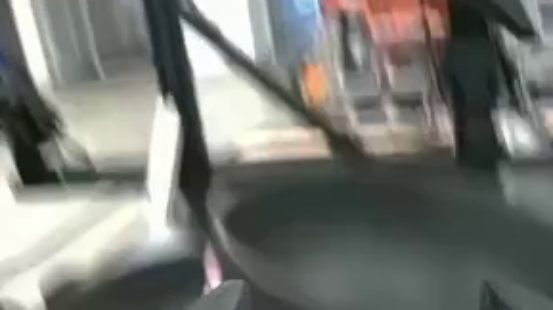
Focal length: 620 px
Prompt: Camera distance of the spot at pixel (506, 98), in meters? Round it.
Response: The distance between the lens and the spot at pixel (506, 98) is 0.70 m.

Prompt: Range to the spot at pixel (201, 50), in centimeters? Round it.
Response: The camera is separated from the spot at pixel (201, 50) by 77 cm.

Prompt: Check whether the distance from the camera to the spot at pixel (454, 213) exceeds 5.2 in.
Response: yes

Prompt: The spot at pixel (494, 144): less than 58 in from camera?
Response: yes

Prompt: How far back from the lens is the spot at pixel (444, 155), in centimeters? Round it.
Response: The estimated depth of the spot at pixel (444, 155) from the camera is 74 cm.

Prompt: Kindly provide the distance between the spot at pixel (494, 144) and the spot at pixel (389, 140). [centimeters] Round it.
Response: The Euclidean distance from the spot at pixel (494, 144) to the spot at pixel (389, 140) measures 14 cm.

